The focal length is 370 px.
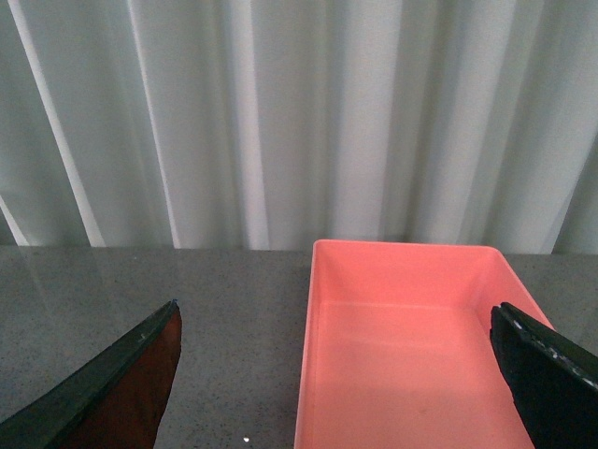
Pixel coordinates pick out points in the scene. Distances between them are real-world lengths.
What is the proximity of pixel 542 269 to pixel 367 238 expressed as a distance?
11.51 inches

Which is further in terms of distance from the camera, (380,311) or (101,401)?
(380,311)

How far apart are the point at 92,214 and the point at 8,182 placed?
5.79 inches

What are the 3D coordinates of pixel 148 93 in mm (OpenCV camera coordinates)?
(-220, -198, 537)

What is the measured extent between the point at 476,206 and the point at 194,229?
49.4 centimetres

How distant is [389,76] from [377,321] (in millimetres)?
343

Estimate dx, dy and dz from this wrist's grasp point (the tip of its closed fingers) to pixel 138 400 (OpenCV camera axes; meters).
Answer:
(-0.042, 0.014, -0.021)

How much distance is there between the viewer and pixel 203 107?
0.584 meters

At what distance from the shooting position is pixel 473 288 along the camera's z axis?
1.688ft

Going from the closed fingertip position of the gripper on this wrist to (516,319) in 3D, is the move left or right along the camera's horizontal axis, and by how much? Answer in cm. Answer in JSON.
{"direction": "right", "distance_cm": 4.4}

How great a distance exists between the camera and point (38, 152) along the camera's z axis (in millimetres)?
629

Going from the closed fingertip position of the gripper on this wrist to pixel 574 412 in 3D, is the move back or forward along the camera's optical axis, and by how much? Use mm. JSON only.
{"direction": "back", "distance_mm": 28}

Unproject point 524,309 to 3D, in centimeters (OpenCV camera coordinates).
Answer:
(24.9, 8.8, 40.8)

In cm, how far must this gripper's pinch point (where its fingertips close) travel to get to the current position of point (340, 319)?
43.1

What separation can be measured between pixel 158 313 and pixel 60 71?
23.80 inches

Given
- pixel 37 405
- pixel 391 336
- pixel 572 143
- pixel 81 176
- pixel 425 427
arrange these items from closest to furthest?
pixel 37 405 < pixel 425 427 < pixel 391 336 < pixel 572 143 < pixel 81 176

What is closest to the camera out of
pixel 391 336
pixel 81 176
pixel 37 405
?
pixel 37 405

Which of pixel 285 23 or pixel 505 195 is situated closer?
pixel 285 23

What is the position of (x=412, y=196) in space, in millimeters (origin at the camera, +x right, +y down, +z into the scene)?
(198, -56, 651)

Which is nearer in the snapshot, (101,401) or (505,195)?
(101,401)

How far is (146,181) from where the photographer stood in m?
0.663

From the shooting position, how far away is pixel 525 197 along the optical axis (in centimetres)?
61.7

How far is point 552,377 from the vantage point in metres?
0.077

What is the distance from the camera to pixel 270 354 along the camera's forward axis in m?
0.467

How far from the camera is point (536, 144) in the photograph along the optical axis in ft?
1.887

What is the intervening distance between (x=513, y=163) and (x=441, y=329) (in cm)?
31.3

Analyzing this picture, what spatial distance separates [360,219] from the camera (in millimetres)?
649
